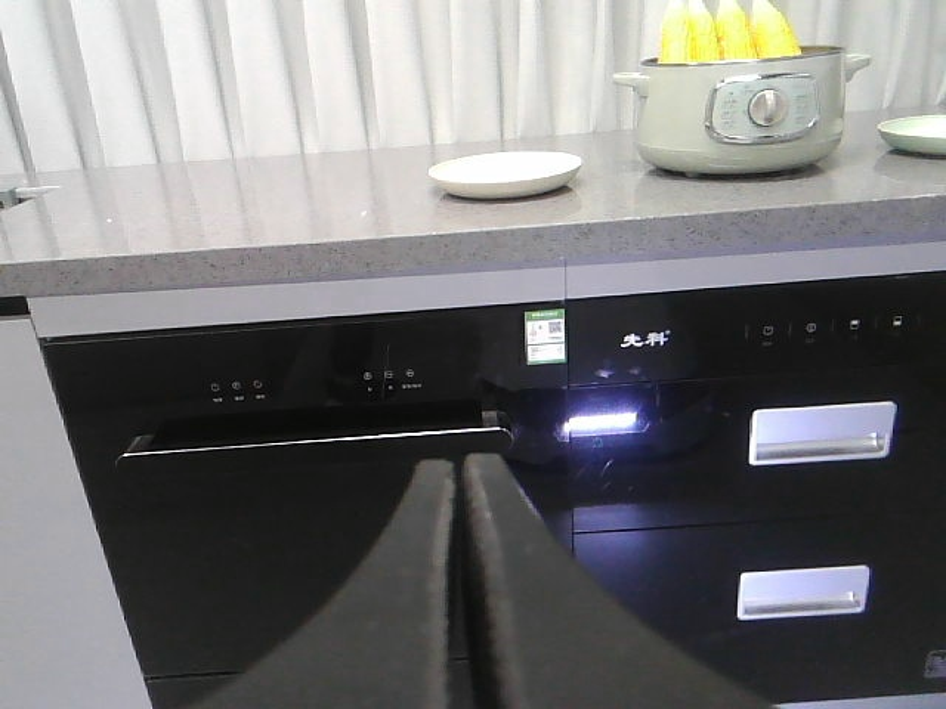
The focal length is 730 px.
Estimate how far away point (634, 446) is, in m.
0.865
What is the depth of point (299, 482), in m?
0.875
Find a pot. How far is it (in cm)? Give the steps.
Pixel: (744, 117)
Edge pixels: (741, 60), (750, 172)
Size in pixels = √((750 - 741)² + (172 - 60)²) = 112 px
Physical size ≈ 12.4 cm
Depth = focal length · physical size / size in pixels = 730 · 12.4 / 112 = 80.8 cm
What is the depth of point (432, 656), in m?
0.065
